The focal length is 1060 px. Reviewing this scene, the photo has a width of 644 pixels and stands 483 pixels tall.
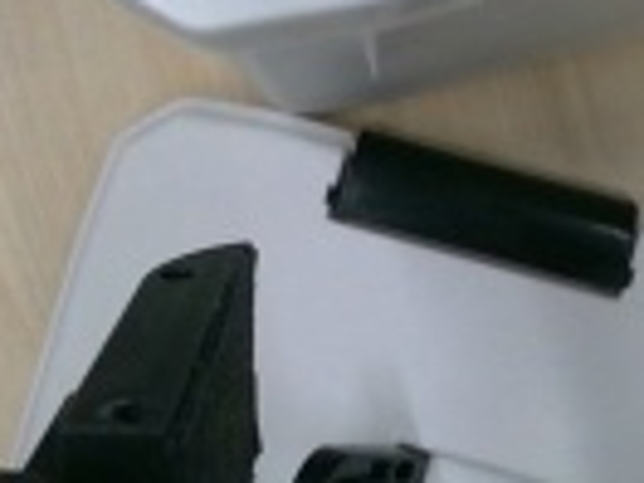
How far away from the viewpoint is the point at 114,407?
2.96 inches

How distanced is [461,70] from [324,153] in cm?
4.2

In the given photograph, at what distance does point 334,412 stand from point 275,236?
46mm

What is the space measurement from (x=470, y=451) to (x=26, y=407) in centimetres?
11.1

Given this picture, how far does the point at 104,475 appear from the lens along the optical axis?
0.236 feet

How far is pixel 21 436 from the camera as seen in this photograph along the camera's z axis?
0.878 ft

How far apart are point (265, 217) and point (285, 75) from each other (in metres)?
0.068

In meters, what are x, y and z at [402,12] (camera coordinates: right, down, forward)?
(0.011, -0.030, 0.141)

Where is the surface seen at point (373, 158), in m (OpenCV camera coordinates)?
(0.012, -0.019, 0.242)

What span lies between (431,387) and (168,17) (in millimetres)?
152

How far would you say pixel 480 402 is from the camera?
0.865 ft

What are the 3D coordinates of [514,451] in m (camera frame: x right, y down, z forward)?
(0.048, 0.053, 0.263)

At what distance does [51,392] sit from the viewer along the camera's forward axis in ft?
0.876

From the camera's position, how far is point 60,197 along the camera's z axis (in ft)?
0.898

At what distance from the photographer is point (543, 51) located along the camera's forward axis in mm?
249

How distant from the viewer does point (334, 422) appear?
265mm

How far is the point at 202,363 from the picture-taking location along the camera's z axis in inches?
3.22

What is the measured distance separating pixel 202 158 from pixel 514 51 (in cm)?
8.3
